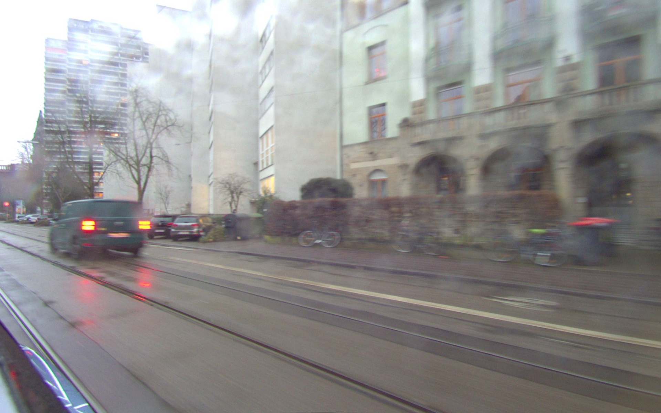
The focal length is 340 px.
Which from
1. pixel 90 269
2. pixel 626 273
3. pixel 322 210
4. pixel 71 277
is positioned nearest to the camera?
pixel 626 273

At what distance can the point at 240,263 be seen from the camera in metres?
10.7

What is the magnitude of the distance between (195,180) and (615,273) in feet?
112

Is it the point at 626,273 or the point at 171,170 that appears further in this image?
the point at 171,170

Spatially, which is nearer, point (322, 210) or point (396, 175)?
point (322, 210)

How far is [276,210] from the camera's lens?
16.3 m

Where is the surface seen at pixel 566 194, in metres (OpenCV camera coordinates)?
(8.35, -0.37, 11.87)

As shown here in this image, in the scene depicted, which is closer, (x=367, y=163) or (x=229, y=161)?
(x=367, y=163)

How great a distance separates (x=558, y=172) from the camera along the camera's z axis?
39.5 ft

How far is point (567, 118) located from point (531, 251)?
5.80 m

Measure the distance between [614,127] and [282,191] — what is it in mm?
19354

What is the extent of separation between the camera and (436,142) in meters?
14.9

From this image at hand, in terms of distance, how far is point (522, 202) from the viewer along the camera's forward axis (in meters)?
9.26

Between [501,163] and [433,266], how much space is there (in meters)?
6.78

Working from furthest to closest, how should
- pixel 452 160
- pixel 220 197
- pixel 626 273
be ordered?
pixel 220 197, pixel 452 160, pixel 626 273

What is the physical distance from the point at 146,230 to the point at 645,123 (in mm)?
15785

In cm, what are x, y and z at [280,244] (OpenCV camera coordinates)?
(-206, 173, 1571)

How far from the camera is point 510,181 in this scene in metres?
14.7

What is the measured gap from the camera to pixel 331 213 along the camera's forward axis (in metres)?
13.9

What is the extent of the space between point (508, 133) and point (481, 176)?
6.13ft

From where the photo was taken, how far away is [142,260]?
11.3 metres

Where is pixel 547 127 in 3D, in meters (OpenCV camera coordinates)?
(7.94, -2.69, 12.25)

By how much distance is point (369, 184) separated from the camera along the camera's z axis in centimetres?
1989
